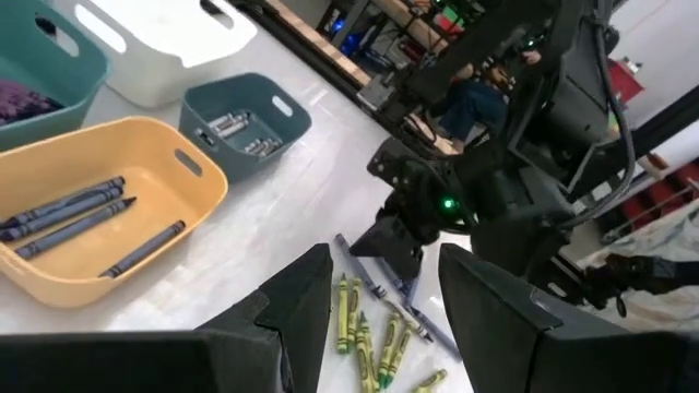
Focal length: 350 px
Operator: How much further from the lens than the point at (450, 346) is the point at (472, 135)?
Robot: 219.8 cm
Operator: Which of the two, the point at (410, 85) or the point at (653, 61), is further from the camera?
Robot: the point at (653, 61)
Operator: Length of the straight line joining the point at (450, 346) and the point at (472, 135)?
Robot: 242.2 cm
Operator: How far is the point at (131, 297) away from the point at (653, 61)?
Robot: 543.2 cm
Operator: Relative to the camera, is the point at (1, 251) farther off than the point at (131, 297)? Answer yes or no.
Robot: no
